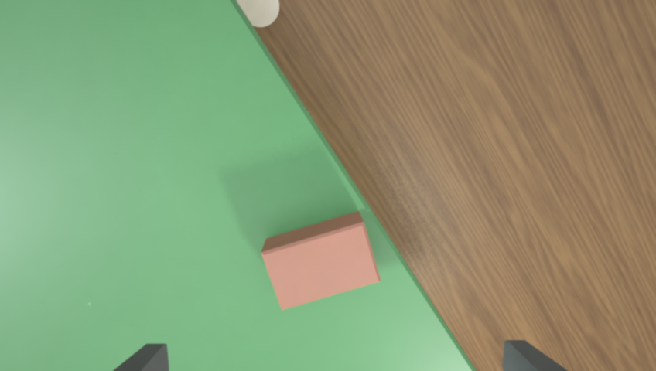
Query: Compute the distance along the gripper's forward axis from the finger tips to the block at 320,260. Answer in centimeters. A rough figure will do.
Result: ~7 cm
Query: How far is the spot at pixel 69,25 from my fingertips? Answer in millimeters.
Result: ~185 mm
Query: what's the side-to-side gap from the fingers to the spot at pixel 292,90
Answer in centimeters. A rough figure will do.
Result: left: 2 cm
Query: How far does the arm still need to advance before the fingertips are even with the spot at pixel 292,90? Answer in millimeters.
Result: ~96 mm
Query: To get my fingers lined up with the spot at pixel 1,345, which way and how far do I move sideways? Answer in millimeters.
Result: left: 181 mm
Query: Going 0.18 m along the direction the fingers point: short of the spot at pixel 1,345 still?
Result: no
